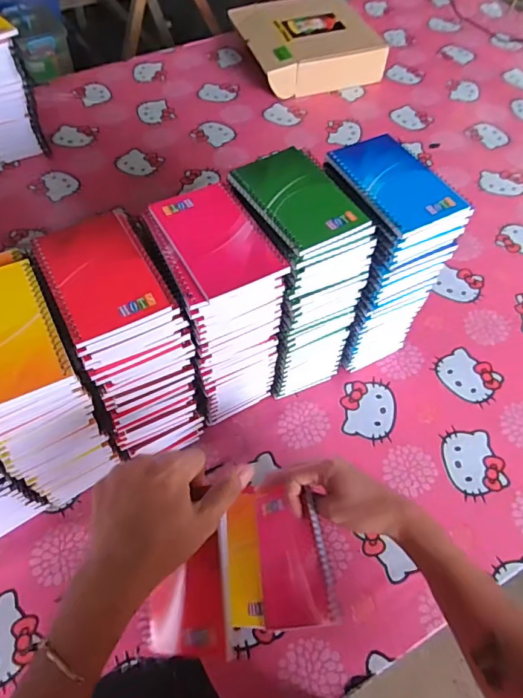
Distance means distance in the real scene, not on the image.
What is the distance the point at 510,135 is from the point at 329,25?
0.46 m

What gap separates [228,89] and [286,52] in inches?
5.70

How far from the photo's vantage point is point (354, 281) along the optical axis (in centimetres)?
50.7

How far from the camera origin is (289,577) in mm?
441

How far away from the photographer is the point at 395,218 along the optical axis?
1.481 ft

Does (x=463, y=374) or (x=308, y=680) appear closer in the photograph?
(x=308, y=680)

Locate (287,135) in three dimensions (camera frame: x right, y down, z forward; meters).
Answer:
(0.051, -0.429, 0.974)

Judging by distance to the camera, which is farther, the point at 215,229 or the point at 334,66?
the point at 334,66

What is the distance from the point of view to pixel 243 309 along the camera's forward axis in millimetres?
439

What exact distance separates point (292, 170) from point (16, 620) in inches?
21.51

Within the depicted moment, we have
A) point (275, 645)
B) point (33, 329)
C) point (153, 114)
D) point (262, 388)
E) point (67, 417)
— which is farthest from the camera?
point (153, 114)

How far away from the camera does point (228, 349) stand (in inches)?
19.51

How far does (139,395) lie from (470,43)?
1.26 m

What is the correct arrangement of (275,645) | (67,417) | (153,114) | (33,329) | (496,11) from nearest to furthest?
(33,329), (67,417), (275,645), (153,114), (496,11)

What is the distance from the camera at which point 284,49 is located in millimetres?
1019

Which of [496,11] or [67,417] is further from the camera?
[496,11]

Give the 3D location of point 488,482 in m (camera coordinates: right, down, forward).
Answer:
(0.278, 0.164, 0.596)

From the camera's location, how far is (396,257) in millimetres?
476

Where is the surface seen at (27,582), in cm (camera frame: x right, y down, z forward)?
(-25.5, 25.4, 51.6)

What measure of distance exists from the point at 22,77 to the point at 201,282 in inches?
26.89

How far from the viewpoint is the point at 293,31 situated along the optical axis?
1.05 metres

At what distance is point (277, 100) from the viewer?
3.412 feet

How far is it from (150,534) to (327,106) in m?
0.98
